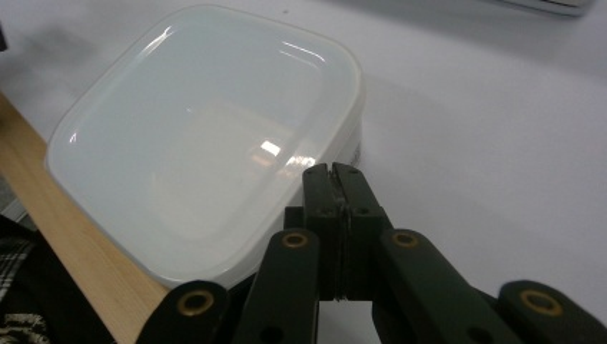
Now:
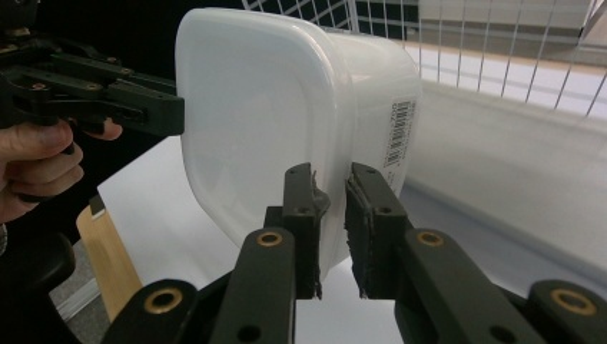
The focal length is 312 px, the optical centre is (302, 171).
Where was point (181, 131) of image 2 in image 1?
moved
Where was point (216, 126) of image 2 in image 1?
out of view
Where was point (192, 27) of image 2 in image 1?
out of view
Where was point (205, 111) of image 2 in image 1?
out of view
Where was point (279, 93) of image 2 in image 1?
out of view
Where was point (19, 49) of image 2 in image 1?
moved
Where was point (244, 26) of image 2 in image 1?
out of view
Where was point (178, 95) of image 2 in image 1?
moved
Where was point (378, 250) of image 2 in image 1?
on the gripper
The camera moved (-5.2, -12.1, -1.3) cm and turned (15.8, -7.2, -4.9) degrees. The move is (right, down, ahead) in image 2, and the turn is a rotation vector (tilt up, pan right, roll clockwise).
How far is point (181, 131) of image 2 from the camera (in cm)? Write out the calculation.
In image 1: it moved, so can't triangulate
Estimated depth ≈ 19.2 cm
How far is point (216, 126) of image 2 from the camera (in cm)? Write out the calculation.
In image 1: out of view, so can't triangulate
Estimated depth ≈ 17.5 cm
